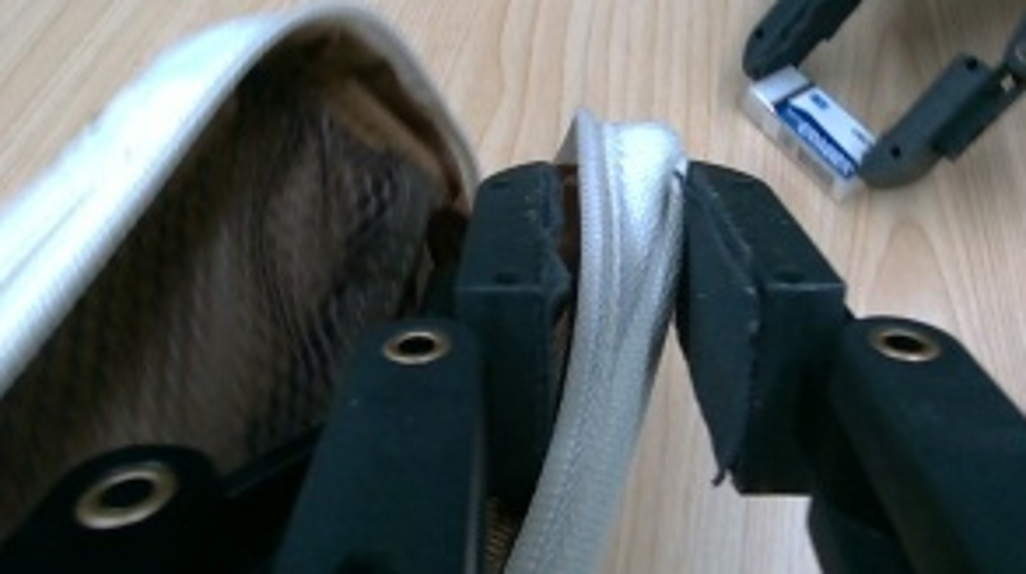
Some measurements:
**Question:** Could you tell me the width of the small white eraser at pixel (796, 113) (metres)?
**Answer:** 0.020 metres

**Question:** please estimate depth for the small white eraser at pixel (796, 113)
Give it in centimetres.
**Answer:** 21.9 centimetres

